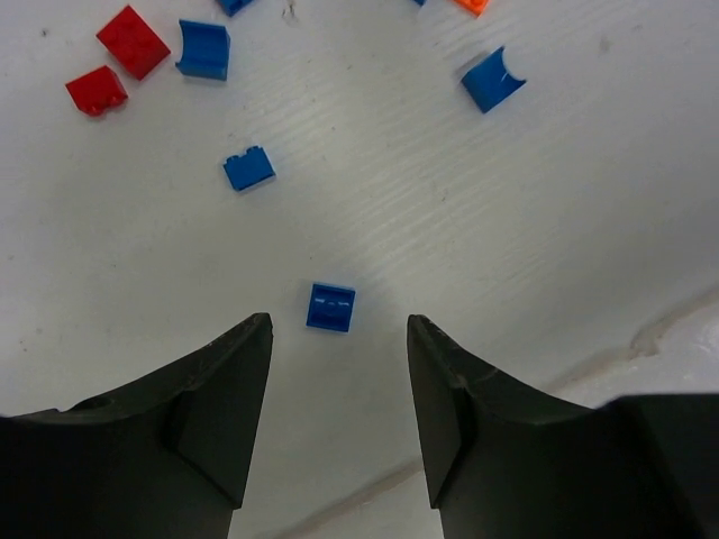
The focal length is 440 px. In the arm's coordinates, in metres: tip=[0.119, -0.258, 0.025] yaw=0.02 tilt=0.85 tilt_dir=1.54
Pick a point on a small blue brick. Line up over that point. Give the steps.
Small blue brick: pixel (330, 302)
Spot straight below the gripper: (344, 318)
Offset right in the image ≈ -0.005 m
Offset up in the image ≈ 0.006 m
Image right, in the arm's axes = (cos(yaw), sin(yaw)) = (cos(0.02), sin(0.02)) = (1.000, 0.020)
Image up, in the arm's axes = (-sin(yaw), cos(yaw)) = (-0.020, 1.000)
Move = offset right * image right + offset up * image up = -0.005 * (1.000, 0.020) + 0.006 * (-0.020, 1.000) = (-0.005, 0.006) m
New position = tip + move = (0.119, -0.258) + (-0.005, 0.006) = (0.114, -0.252) m
Length of the move = sqrt((-0.005)^2 + 0.006^2) = 0.008 m
Already lined up (within 0.02 m)? 0.008 < 0.02, so yes
